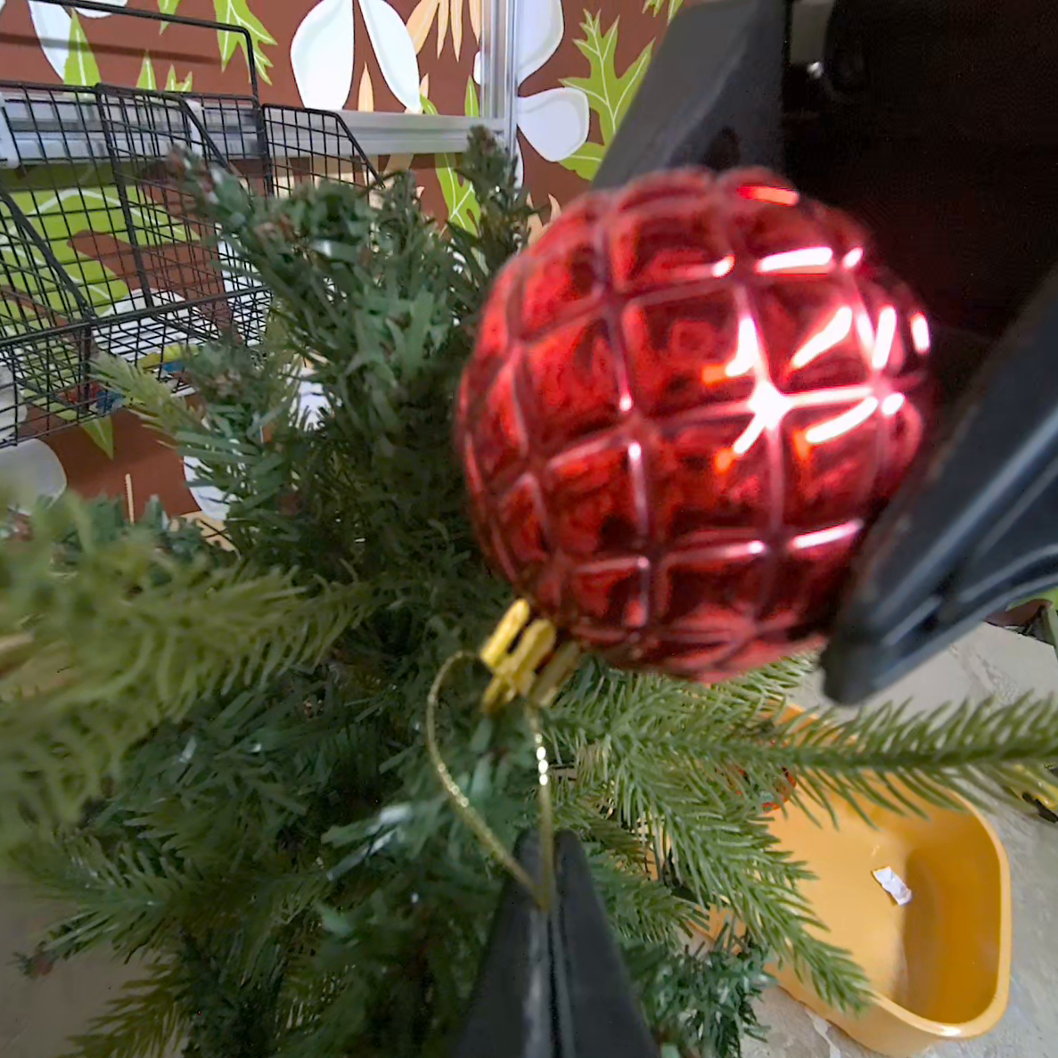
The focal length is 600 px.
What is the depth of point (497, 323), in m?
0.062
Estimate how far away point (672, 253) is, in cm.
5.2
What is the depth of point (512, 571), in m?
0.067
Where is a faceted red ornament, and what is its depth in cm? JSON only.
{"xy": [688, 421], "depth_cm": 5.0}
